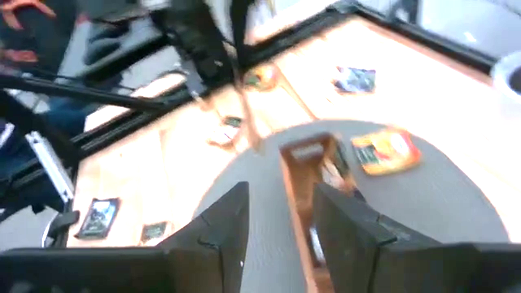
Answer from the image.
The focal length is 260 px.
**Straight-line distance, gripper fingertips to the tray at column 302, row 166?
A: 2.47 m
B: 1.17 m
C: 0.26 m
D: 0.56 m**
C

